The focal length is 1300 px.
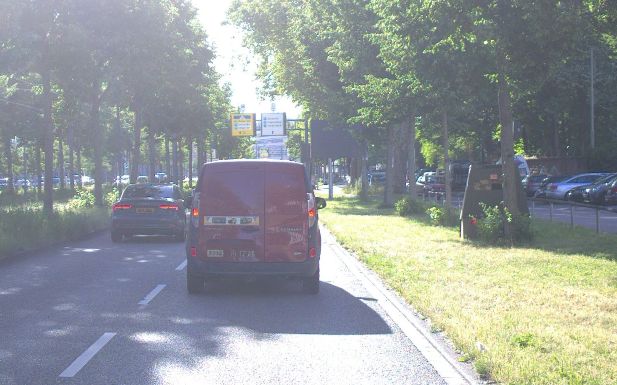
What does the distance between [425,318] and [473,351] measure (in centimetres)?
340

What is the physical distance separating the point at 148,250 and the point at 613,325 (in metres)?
15.7

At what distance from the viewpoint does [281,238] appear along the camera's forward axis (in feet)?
52.5

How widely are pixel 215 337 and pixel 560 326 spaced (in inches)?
136

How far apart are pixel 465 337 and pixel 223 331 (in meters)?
2.52

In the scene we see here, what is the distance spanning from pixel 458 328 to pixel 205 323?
2.83 meters

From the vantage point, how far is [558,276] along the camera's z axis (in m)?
19.0

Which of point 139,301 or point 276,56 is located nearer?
point 139,301

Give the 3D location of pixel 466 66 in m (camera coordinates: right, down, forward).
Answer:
(4.15, -3.31, 34.31)

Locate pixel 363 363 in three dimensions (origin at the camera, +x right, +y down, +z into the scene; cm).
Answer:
(47, 144, 1097)

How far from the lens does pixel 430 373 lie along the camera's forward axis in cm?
1039

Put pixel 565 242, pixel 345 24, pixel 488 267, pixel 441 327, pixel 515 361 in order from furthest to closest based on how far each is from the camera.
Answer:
pixel 345 24 → pixel 565 242 → pixel 488 267 → pixel 441 327 → pixel 515 361

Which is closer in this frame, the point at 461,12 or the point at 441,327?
the point at 441,327

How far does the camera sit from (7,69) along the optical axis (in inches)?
974

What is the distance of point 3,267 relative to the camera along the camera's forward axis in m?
21.3

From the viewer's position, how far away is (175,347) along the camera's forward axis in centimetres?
1193

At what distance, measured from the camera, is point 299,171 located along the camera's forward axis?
16.1m

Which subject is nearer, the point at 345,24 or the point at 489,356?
the point at 489,356

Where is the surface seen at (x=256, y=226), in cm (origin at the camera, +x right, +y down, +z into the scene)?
(-65, 42, 1599)

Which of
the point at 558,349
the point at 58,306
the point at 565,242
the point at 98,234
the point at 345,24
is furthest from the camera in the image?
the point at 345,24

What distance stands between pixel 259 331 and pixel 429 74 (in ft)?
72.1

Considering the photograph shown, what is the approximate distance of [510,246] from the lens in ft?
85.9

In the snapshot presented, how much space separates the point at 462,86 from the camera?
34051mm
